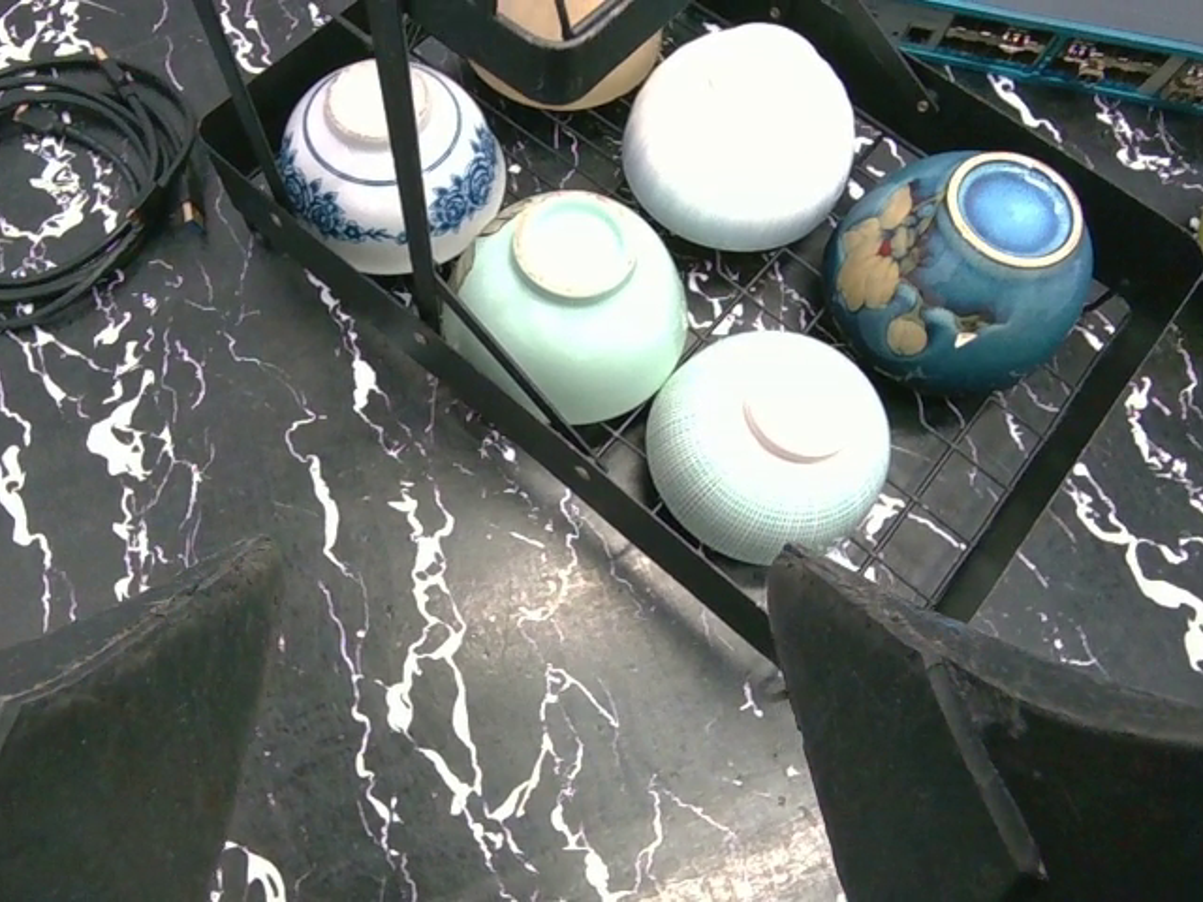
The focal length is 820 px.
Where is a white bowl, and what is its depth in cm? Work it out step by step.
Pixel: (737, 179)
Edge pixels: (663, 62), (821, 220)
Span in the image = sqrt((821 - 663)**2 + (220 - 62)**2) = 223 px
Physical span ~ 11.1 cm
Distance = focal length * physical span / span in the image = 820 * 11.1 / 223 = 40.8 cm
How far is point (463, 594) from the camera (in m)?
0.385
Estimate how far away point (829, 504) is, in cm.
33.8
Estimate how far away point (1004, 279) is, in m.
0.347
